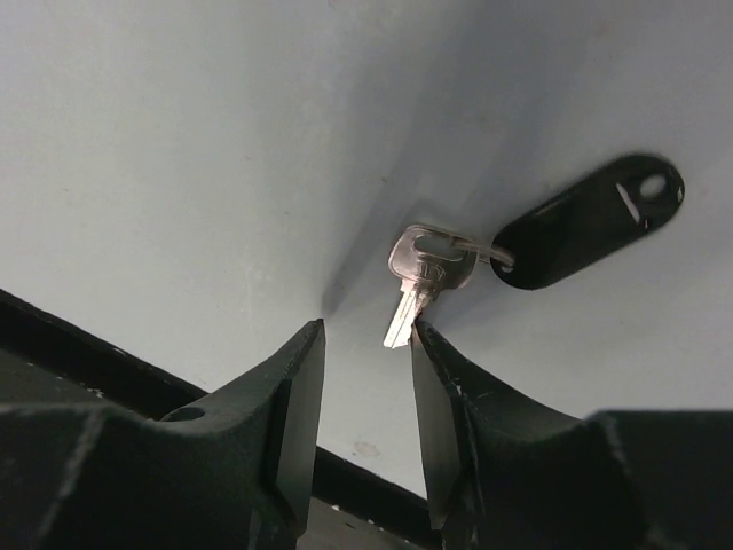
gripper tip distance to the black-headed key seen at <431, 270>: 3 centimeters
